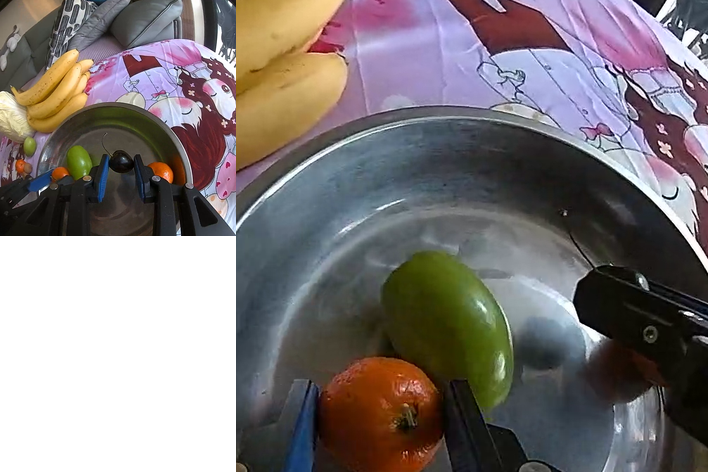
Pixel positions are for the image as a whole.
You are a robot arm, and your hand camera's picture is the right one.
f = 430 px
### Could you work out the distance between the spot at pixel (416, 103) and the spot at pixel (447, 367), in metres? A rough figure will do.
0.14 m

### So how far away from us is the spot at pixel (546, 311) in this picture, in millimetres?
181 mm

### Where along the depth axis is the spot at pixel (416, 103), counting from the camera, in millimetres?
219 mm

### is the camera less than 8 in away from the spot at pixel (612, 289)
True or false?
True

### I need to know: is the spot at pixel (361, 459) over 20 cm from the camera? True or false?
False

